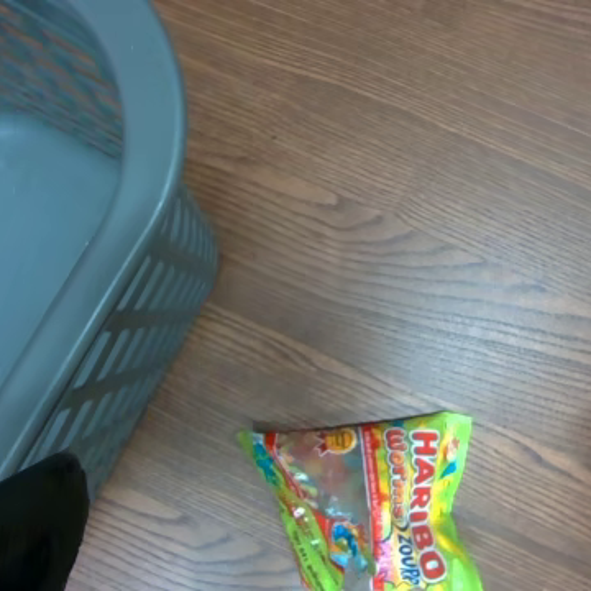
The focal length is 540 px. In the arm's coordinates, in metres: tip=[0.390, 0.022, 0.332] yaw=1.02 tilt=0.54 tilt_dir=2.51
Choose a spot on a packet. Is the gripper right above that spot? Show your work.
Packet: at (363, 478)
Where the gripper would land: (340, 372)
Offset right in the picture ≈ 0.018 m
Offset up in the picture ≈ -0.075 m
Picture right, in the arm's axes = (cos(yaw), sin(yaw)) = (cos(1.02), sin(1.02)) = (0.523, 0.852)
Picture up, in the arm's axes = (-sin(yaw), cos(yaw)) = (-0.852, 0.523)
Move = offset right × picture right + offset up × picture up = 0.018 × (0.523, 0.852) + (-0.075) × (-0.852, 0.523) = (0.073, -0.024) m
Goal = tip + move = (0.390, 0.022) + (0.073, -0.024) = (0.463, -0.002) m
Distance to move = √(0.073² + (-0.024)²) = 0.077 m
Lined up (within 0.02 m)? 0.077 ≥ 0.02, so no
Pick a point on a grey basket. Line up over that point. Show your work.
Grey basket: at (23, 247)
Where the gripper would land: (340, 372)
Offset right in the picture ≈ -0.259 m
Offset up in the picture ≈ 0.099 m
Picture right, in the arm's axes = (cos(yaw), sin(yaw)) = (cos(1.02), sin(1.02)) = (0.523, 0.852)
Picture up, in the arm's axes = (-sin(yaw), cos(yaw)) = (-0.852, 0.523)
Move = offset right × picture right + offset up × picture up = -0.259 × (0.523, 0.852) + 0.099 × (-0.852, 0.523) = (-0.220, -0.169) m
Goal = tip + move = (0.390, 0.022) + (-0.220, -0.169) = (0.170, -0.147) m
Distance to move = √((-0.220)² + (-0.169)²) = 0.277 m
Lined up before moving (within 0.02 m)? 0.277 ≥ 0.02, so no
